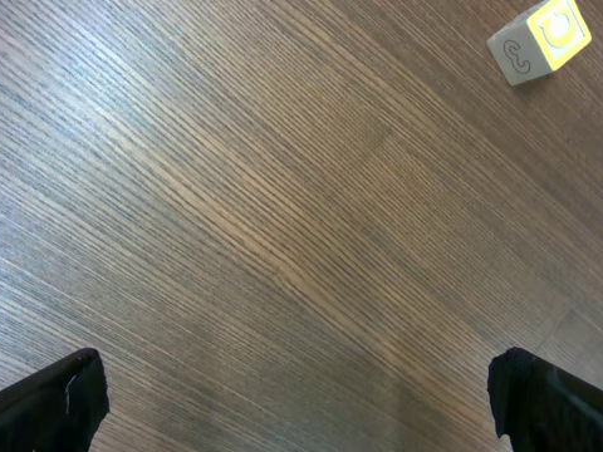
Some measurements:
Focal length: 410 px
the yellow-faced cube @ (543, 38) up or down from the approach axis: up
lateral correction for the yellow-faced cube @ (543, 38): right
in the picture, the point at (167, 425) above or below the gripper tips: below
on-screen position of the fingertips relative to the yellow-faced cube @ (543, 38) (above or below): below
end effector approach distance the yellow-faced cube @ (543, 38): 15 centimeters
